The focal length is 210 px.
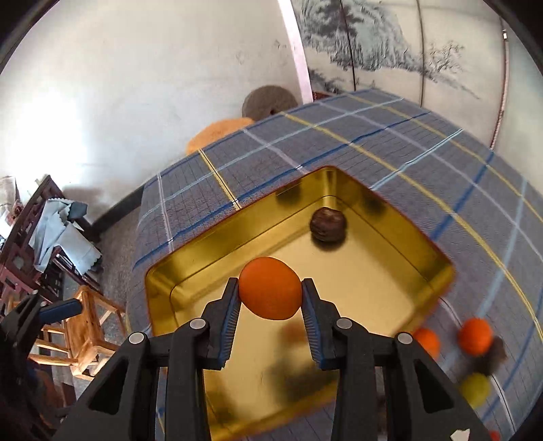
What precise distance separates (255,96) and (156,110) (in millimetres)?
740

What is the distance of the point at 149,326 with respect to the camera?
0.663ft

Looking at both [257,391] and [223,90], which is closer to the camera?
[257,391]

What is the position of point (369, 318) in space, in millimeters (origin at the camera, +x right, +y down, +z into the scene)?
(87, 76, 156)

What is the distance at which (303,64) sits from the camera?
126.2cm

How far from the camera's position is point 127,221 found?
1.47 metres

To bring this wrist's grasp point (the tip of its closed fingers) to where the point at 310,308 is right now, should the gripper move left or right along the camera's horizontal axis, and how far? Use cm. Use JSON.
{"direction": "right", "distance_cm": 1.8}

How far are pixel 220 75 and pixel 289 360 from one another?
1.65 m

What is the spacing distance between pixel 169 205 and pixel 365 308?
32.2 cm

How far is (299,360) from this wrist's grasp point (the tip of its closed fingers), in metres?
0.08

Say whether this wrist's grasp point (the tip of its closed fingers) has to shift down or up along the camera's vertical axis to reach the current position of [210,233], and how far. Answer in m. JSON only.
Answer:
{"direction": "up", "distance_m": 0.034}

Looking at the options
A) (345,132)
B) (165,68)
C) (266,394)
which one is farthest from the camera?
(165,68)

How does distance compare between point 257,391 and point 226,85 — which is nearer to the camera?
point 257,391

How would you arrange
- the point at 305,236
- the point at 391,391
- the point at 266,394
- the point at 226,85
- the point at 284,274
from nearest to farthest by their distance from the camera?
the point at 391,391 < the point at 284,274 < the point at 266,394 < the point at 305,236 < the point at 226,85

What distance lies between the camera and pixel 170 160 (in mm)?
1472

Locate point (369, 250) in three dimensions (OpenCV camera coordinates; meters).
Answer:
(0.100, 0.019, 0.195)

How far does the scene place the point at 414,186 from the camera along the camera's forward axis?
0.23 meters

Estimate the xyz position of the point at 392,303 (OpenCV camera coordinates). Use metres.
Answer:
(0.110, 0.065, 0.158)

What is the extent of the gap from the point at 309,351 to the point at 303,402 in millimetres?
46

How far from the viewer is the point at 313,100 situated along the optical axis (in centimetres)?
150.8

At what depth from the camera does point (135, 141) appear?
122.1 centimetres

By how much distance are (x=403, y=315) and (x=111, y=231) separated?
2.01 meters

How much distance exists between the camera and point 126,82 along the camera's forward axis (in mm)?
892

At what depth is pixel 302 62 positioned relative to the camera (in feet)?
4.12

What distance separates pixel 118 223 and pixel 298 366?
1.93 m

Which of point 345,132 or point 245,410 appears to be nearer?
point 245,410

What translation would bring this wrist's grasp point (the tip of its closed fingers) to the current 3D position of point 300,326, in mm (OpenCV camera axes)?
(25, 47, 39)
